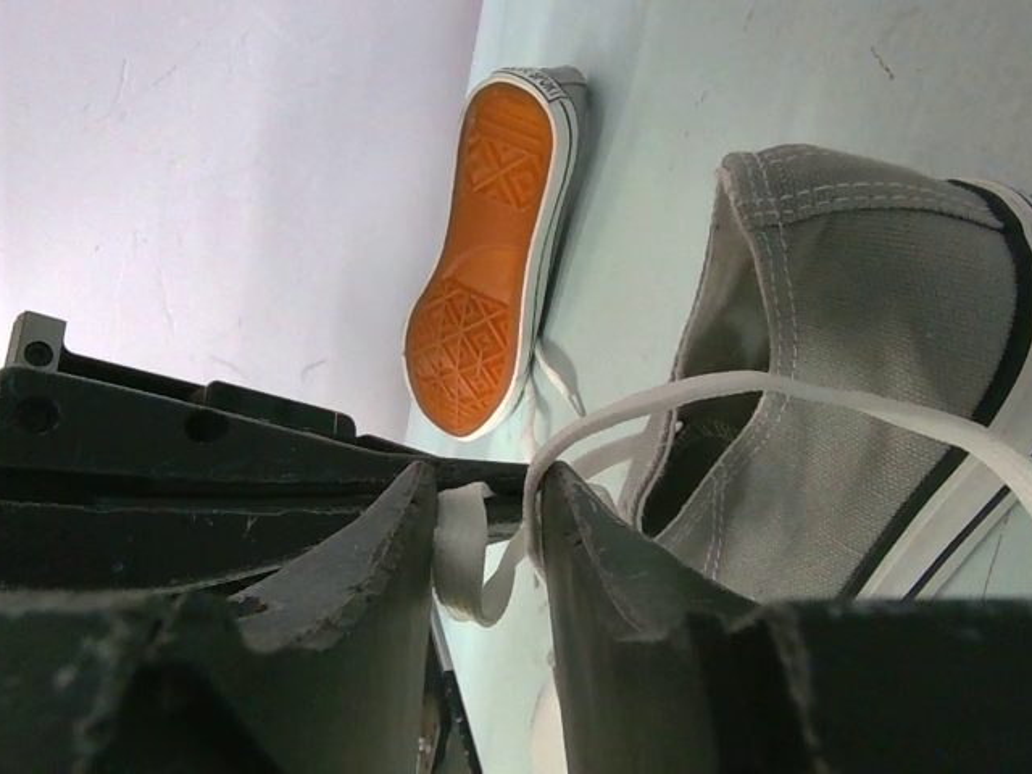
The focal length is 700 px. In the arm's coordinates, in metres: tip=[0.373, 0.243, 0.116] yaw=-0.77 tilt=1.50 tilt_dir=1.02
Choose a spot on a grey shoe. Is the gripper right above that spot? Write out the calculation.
Grey shoe: pixel (913, 289)
Spot straight below the gripper: (516, 474)
Error right in the image ≈ 0.056 m
Error up in the image ≈ 0.024 m
Image right, in the arm's axes = (cos(yaw), sin(yaw)) = (cos(-0.77), sin(-0.77)) = (0.718, -0.696)
Image up, in the arm's axes = (-sin(yaw), cos(yaw)) = (0.696, 0.718)
Move = error right * image right + error up * image up = 0.056 * (0.718, -0.696) + 0.024 * (0.696, 0.718) = (0.057, -0.022) m
Target = tip + move = (0.373, 0.243) + (0.057, -0.022) = (0.430, 0.221) m
Distance to move = sqrt(0.057^2 + (-0.022)^2) = 0.061 m
Lined up (within 0.02 m)? 0.061 >= 0.02, so no
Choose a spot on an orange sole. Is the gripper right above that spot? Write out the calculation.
Orange sole: pixel (466, 331)
Spot straight below the gripper: (516, 474)
Error right in the image ≈ -0.223 m
Error up in the image ≈ 0.171 m
Image right, in the arm's axes = (cos(yaw), sin(yaw)) = (cos(-0.77), sin(-0.77)) = (0.718, -0.696)
Image up, in the arm's axes = (-sin(yaw), cos(yaw)) = (0.696, 0.718)
Move = error right * image right + error up * image up = -0.223 * (0.718, -0.696) + 0.171 * (0.696, 0.718) = (-0.041, 0.278) m
Target = tip + move = (0.373, 0.243) + (-0.041, 0.278) = (0.332, 0.521) m
Distance to move = sqrt((-0.041)^2 + 0.278^2) = 0.281 m
Lined up (within 0.02 m)? 0.281 >= 0.02, so no
